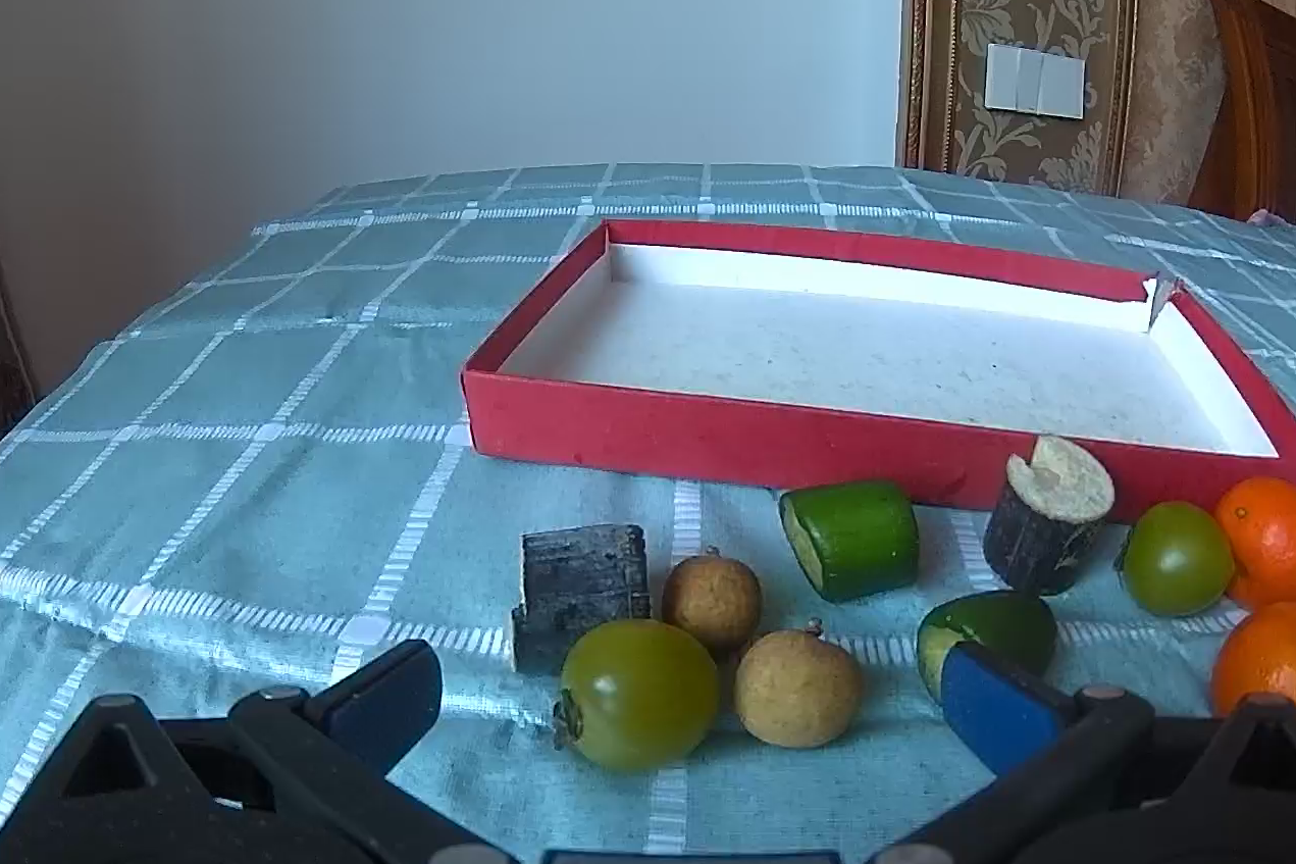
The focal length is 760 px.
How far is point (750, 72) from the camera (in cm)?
85.7
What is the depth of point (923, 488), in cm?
23.7
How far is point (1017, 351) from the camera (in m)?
0.34
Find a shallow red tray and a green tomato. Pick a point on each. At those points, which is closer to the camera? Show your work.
Shallow red tray: pixel (879, 449), depth ~ 23.0 cm
Green tomato: pixel (639, 694), depth ~ 14.9 cm
Depths: 14.9 < 23.0
Closer to the camera: green tomato
